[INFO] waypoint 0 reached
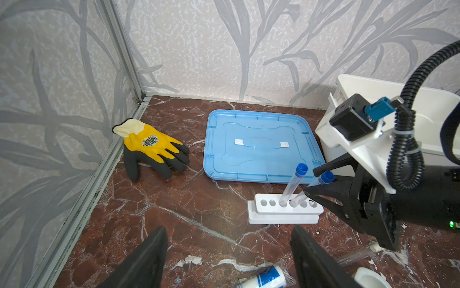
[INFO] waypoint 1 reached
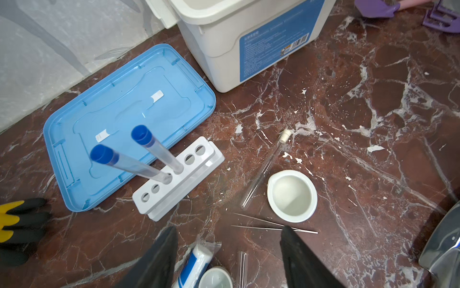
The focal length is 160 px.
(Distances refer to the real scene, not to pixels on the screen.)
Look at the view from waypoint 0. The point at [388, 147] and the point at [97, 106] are sixty centimetres apart.
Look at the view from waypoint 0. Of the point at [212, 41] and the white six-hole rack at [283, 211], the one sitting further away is the point at [212, 41].
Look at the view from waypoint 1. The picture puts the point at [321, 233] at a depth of twenty-five centimetres.
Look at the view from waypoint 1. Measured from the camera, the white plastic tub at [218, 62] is twenty-seven centimetres away.
